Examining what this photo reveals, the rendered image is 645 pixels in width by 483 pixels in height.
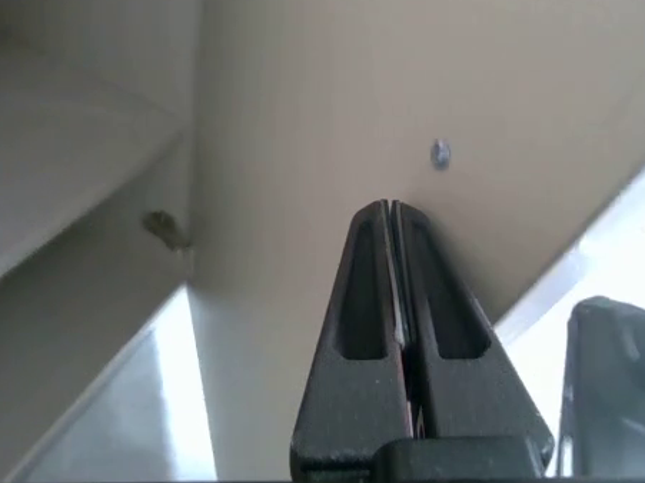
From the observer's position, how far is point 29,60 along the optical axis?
1.545ft

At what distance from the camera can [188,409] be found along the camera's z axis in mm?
709

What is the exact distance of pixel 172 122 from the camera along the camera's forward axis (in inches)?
18.95

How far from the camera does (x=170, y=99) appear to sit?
0.473m

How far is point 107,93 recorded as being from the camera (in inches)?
18.74

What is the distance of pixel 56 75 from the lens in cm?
47.0

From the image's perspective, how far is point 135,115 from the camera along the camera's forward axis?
18.57 inches
